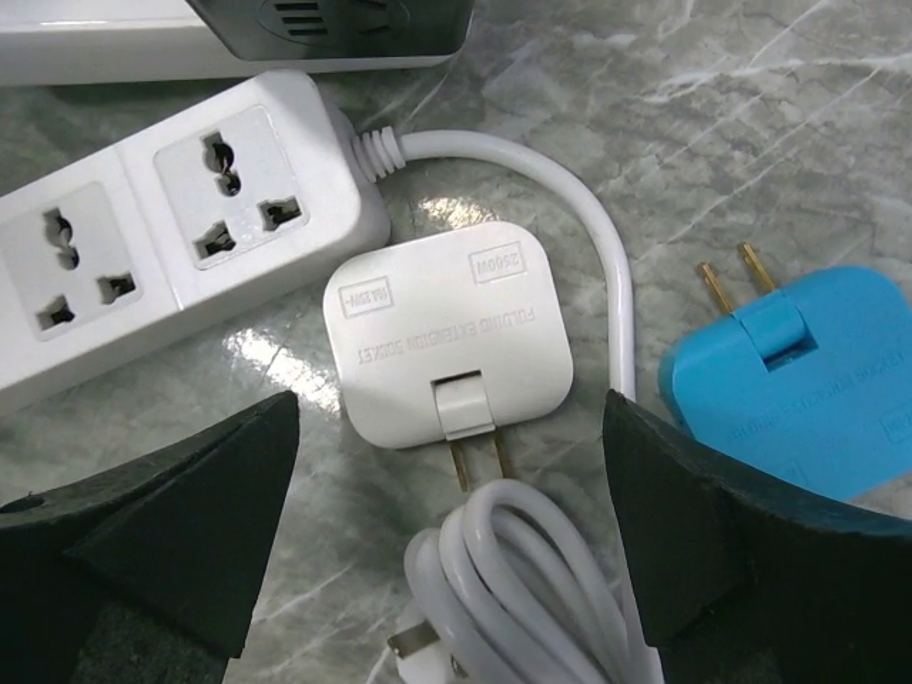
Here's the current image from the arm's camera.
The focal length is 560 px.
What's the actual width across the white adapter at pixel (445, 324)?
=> roughly 65 millimeters
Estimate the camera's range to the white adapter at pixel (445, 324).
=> roughly 159 millimeters
